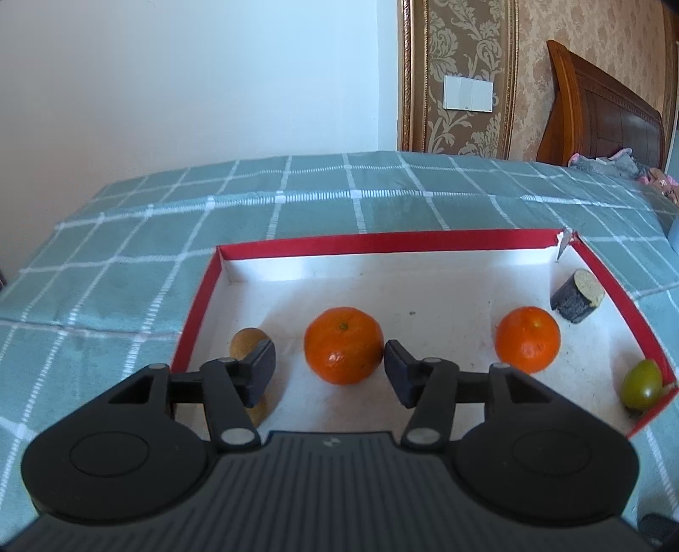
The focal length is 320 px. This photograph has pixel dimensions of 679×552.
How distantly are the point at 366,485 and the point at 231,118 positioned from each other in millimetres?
747

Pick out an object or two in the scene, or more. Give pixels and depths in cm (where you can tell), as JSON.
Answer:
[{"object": "orange", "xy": [344, 344], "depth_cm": 15.8}, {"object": "green fruit", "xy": [641, 384]}, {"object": "red tray", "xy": [382, 242], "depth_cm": 24.2}, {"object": "small brown fruit", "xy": [246, 340]}]

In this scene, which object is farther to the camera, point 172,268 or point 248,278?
point 172,268

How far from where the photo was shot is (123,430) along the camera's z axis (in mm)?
52

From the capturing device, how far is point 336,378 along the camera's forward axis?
0.522ft

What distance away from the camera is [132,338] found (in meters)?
0.205

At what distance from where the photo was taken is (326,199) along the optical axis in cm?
37.1

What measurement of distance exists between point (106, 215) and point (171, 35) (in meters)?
0.440

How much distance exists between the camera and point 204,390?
0.271ft

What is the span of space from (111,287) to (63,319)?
6.2 cm

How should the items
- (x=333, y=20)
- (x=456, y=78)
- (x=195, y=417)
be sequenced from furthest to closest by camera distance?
(x=456, y=78) > (x=333, y=20) > (x=195, y=417)

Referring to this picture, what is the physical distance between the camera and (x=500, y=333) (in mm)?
173

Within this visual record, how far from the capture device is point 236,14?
0.500m

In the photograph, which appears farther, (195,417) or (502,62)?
(502,62)

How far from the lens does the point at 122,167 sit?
611 millimetres

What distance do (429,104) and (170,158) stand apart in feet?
2.077

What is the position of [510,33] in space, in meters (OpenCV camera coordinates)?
(0.508, -0.665, 0.600)

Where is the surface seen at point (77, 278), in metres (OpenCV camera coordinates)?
(-0.277, 0.011, 0.264)
